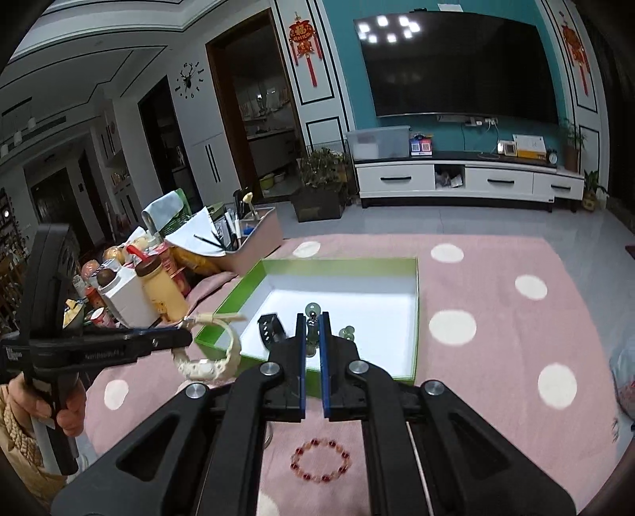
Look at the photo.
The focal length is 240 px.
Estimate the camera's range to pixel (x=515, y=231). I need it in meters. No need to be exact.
1.21 m
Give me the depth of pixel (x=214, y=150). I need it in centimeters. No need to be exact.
257 cm
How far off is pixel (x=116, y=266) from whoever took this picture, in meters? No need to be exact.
0.48 m
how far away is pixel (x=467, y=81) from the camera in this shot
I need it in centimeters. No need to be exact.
124 cm
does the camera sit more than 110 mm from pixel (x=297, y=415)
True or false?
False
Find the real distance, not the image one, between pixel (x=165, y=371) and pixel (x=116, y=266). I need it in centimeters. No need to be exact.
34 cm
